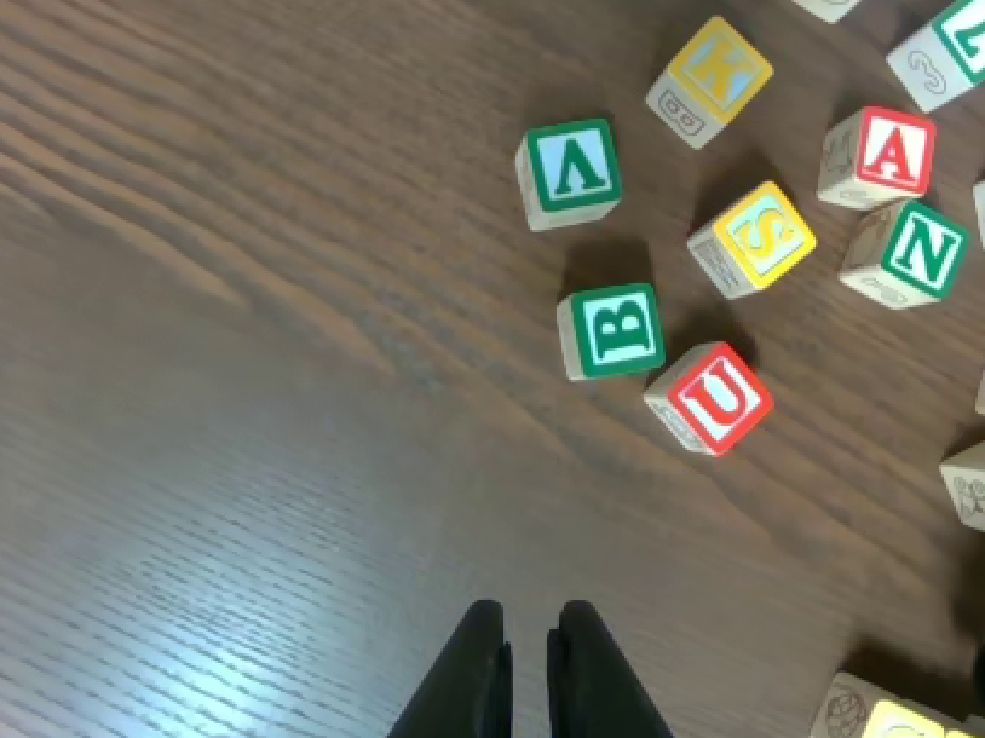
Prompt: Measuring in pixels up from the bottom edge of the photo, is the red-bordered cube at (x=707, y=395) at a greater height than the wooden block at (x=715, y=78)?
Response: no

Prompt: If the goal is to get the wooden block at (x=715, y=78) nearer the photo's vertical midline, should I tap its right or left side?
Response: right

